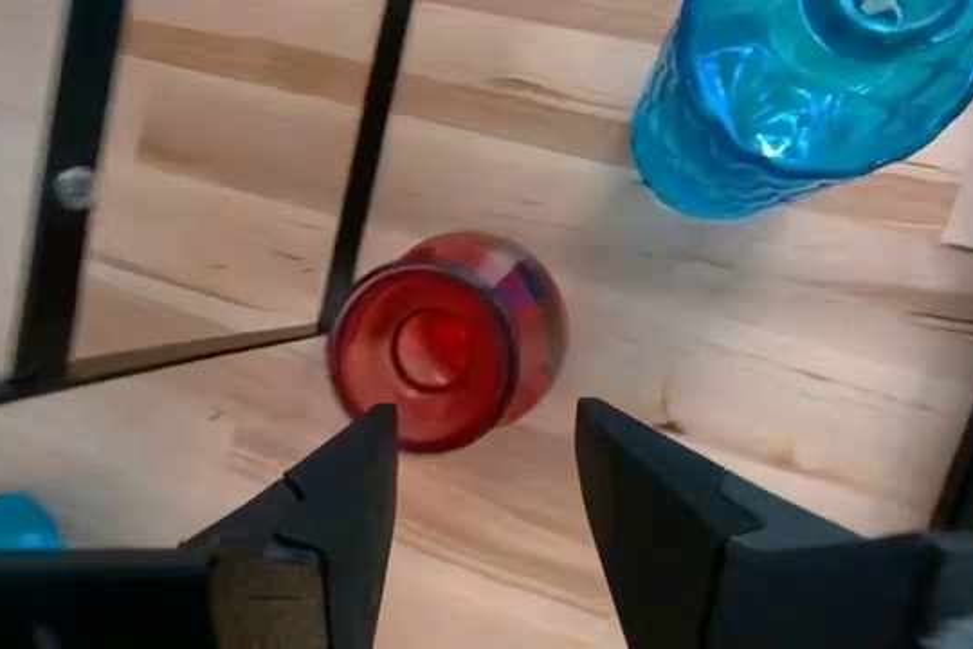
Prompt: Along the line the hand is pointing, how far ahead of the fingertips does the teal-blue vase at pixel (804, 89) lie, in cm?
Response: 3.3 centimetres

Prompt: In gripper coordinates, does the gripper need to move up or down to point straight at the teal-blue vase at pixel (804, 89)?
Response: up

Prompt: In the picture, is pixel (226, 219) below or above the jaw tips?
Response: above

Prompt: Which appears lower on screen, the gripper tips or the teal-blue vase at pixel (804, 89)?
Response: the gripper tips

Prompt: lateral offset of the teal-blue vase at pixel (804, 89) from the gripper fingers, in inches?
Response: right 2.6 inches

